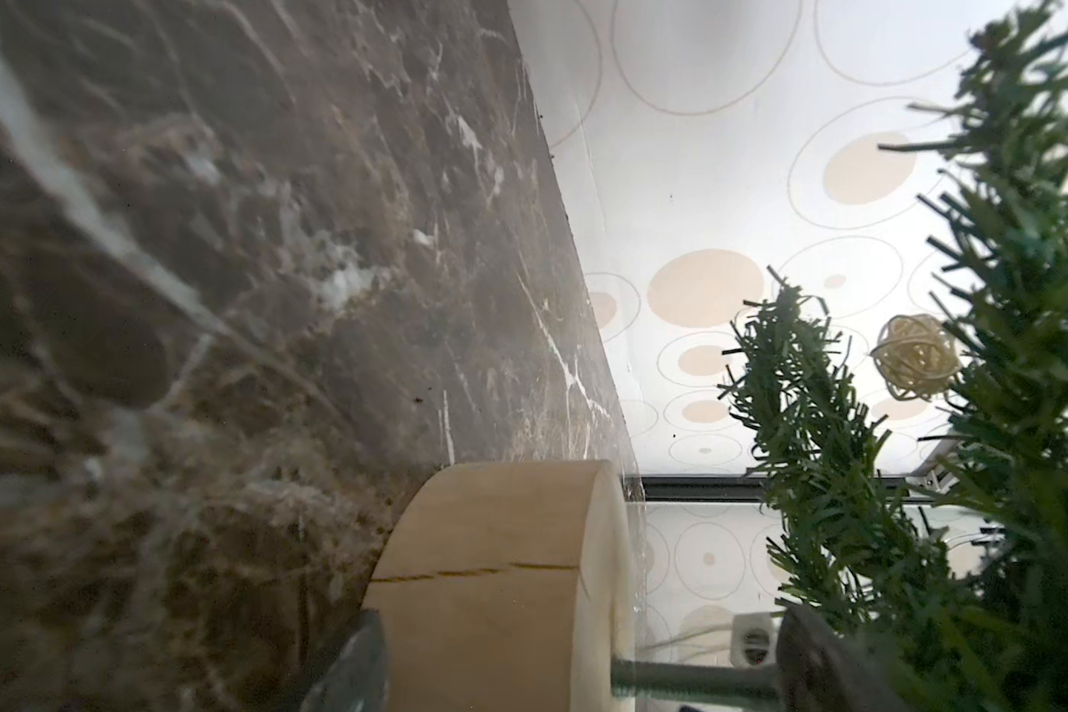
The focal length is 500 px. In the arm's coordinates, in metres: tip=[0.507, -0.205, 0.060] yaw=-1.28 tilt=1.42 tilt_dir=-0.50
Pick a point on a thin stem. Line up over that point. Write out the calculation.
Thin stem: pixel (689, 676)
Where the gripper would land: (465, 624)
Error right in the image ≈ 0.055 m
Error up in the image ≈ -0.021 m
Image right, in the arm's axes = (cos(yaw), sin(yaw)) = (cos(-1.28), sin(-1.28)) = (0.287, -0.958)
Image up, in the arm's axes = (-sin(yaw), cos(yaw)) = (0.958, 0.287)
Move = error right × image right + error up × image up = 0.055 × (0.287, -0.958) + (-0.021) × (0.958, 0.287) = (-0.004, -0.059) m
Target = tip + move = (0.507, -0.205) + (-0.004, -0.059) = (0.503, -0.264) m
Distance to move = √((-0.004)² + (-0.059)²) = 0.059 m
Already lined up (within 0.02 m)? 0.059 ≥ 0.02, so no
